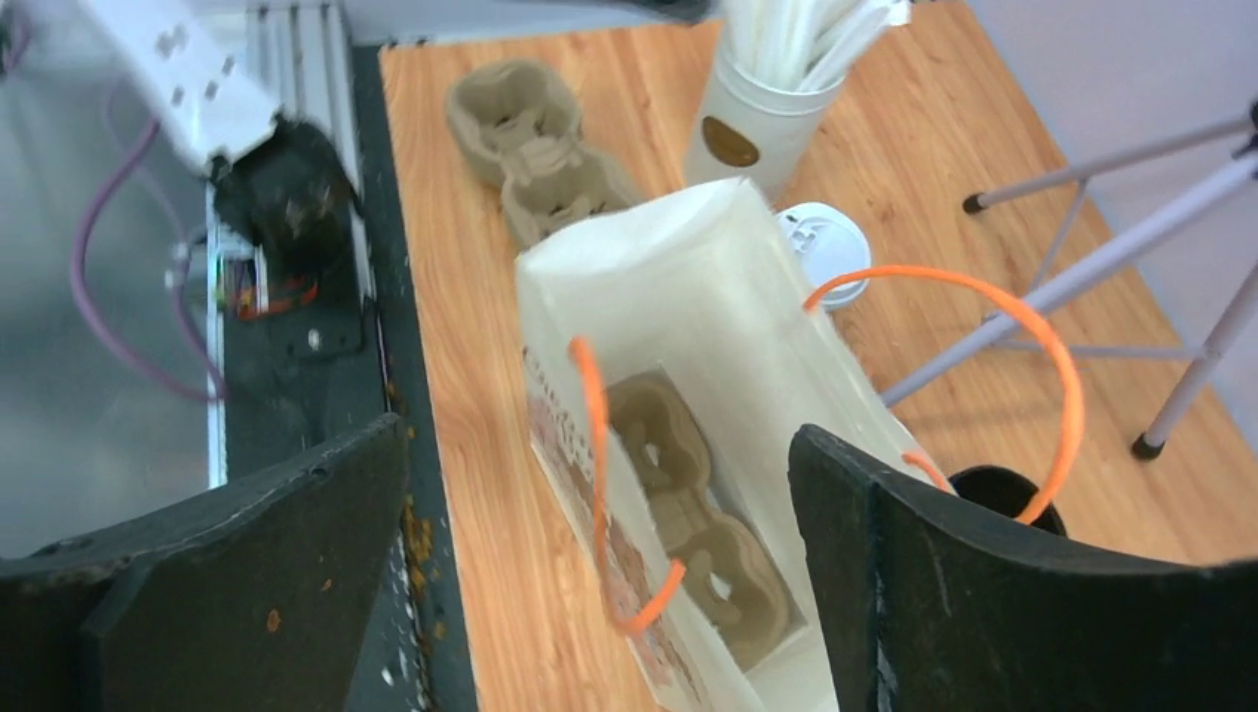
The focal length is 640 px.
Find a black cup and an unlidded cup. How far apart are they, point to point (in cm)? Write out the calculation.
Black cup: pixel (988, 485), depth ≈ 43.4 cm
Unlidded cup: pixel (757, 122), depth ≈ 50.8 cm
Offset across the image ≈ 31.1 cm
Depth offset = 50.8 − 43.4 = 7.4 cm
Total distance = √(offset across the image² + depth offset²) = √(31.1² + 7.4²) = 32.0 cm
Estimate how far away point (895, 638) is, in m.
0.089
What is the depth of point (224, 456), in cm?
47.1
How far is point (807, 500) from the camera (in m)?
0.131
